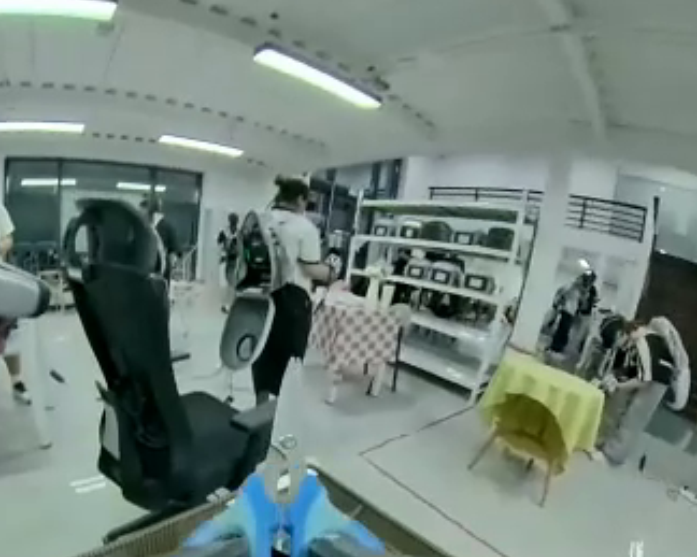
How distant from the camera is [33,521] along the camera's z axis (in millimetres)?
662

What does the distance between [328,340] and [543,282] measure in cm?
228.9

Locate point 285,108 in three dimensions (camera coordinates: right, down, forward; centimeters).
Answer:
(-68.9, -210.1, 396.7)

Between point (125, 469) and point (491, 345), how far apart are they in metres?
3.04

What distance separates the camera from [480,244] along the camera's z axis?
11.024 feet

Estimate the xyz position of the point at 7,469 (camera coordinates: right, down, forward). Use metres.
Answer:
(-1.654, 0.810, 0.849)

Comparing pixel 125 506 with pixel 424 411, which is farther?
pixel 424 411

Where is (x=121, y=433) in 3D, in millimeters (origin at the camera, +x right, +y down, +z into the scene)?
(-593, 378, 649)

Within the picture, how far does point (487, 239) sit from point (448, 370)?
1352mm

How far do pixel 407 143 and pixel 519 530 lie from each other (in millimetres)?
4284

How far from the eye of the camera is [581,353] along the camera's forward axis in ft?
16.64

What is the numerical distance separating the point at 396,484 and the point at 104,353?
1569 mm

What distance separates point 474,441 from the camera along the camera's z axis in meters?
2.21

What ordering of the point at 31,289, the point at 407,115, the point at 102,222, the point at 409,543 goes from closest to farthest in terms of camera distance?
1. the point at 31,289
2. the point at 409,543
3. the point at 102,222
4. the point at 407,115

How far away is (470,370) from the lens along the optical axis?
11.087 feet

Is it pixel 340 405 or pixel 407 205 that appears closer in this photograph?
pixel 340 405

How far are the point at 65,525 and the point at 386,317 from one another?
2.45 meters

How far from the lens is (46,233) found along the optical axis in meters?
4.12

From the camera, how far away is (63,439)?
1211 millimetres

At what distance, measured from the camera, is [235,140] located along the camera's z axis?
4652 millimetres

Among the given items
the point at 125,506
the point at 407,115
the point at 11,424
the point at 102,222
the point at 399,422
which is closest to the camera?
the point at 102,222

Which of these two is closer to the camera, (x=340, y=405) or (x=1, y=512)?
(x=1, y=512)

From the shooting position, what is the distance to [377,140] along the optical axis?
4537 millimetres
